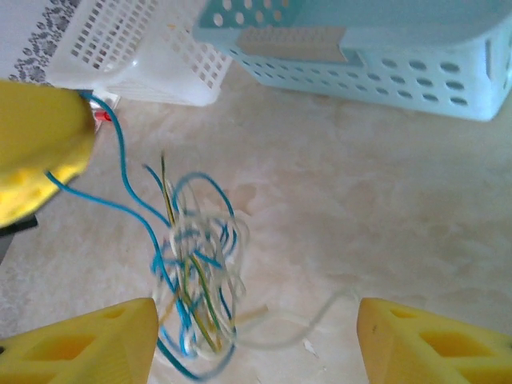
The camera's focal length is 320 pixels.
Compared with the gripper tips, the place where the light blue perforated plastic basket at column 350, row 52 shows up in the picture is higher.
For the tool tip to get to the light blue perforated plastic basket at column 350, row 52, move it 1.8 in right, 2.7 in up and 3.9 in forward.
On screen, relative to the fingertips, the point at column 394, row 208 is higher.
